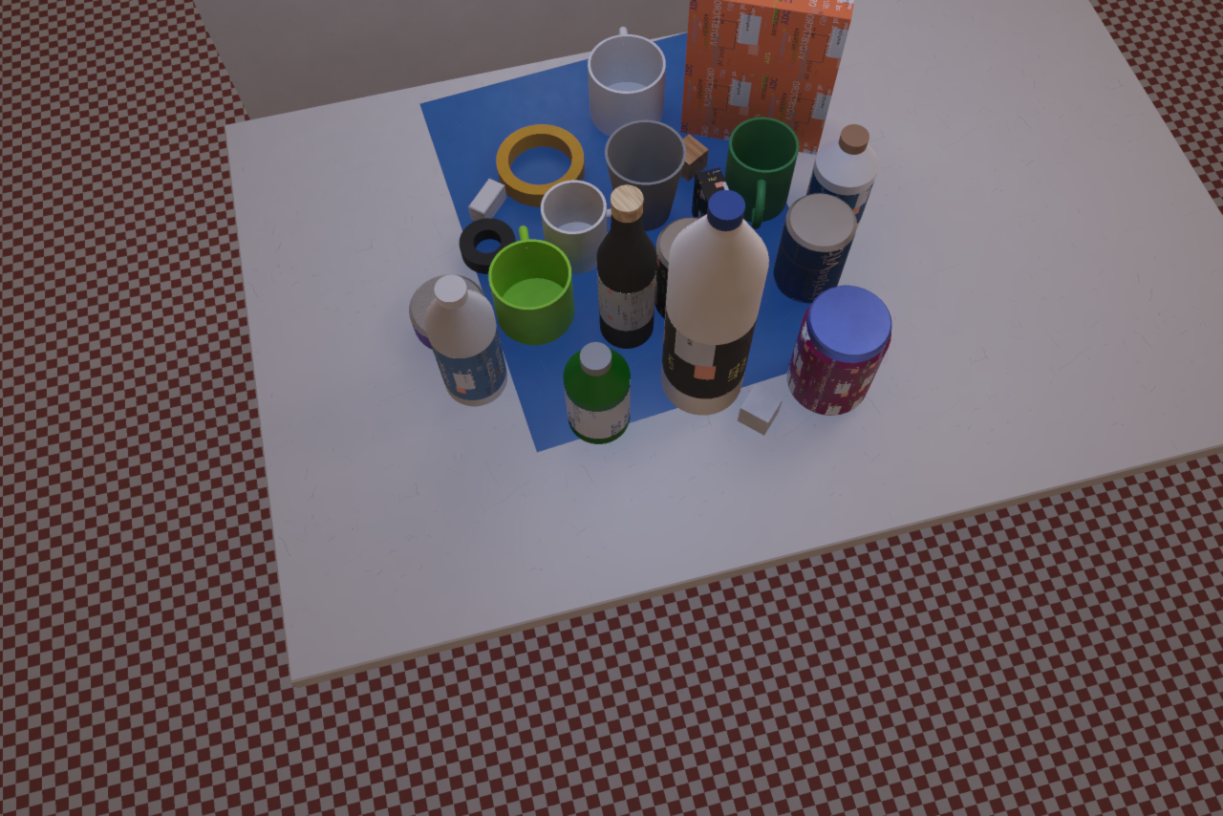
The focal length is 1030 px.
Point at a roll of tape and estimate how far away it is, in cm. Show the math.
Location: (481, 234)
Opposite edges: (465, 263), (501, 221)
Apparent size = sqrt((501 - 465)^2 + (263 - 221)^2) = 55 px
Real size ≈ 6.6 cm
Depth = focal length * real size / apparent size = 1030 * 6.6 / 55 = 123.6 cm
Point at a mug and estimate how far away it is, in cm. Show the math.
Location: (575, 215)
Opposite edges: (576, 181), (576, 273)
Apparent size = 273 - 181 = 92 px
Real size ≈ 10.2 cm
Depth = focal length * real size / apparent size = 1030 * 10.2 / 92 = 114.2 cm
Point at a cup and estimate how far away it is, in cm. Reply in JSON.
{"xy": [647, 162], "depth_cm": 119.3}
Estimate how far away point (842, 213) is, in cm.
108.0
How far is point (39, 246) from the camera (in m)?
2.015
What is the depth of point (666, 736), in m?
1.607
